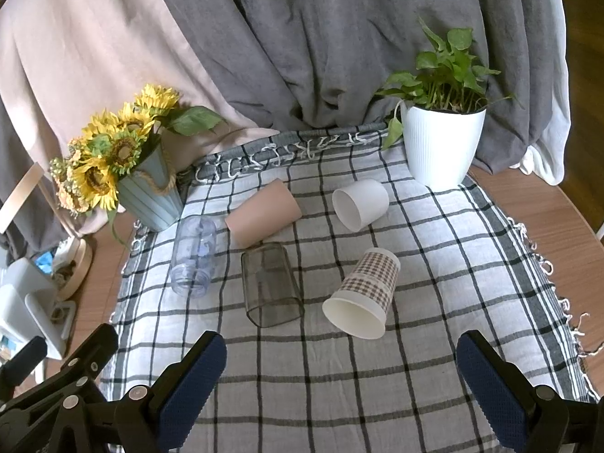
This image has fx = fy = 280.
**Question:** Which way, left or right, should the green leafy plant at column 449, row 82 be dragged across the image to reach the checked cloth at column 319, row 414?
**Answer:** left

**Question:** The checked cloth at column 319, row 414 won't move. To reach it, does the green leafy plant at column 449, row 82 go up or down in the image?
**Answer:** down

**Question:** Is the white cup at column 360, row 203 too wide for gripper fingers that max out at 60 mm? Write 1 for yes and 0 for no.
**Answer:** 1

